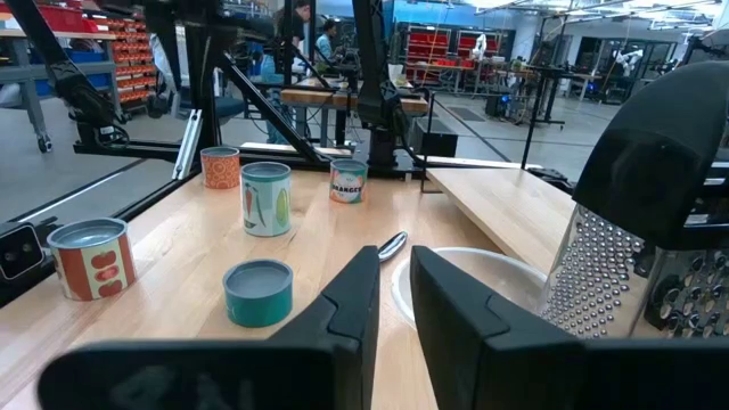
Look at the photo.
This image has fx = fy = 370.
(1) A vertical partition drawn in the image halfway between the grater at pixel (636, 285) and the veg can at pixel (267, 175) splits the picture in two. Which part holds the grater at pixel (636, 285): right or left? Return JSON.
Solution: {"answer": "right"}
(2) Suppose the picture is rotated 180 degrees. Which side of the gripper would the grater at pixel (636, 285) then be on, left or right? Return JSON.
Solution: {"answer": "left"}
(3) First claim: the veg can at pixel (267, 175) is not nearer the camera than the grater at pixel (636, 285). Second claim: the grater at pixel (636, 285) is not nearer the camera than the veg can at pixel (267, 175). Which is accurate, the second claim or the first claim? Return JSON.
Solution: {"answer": "the first claim"}
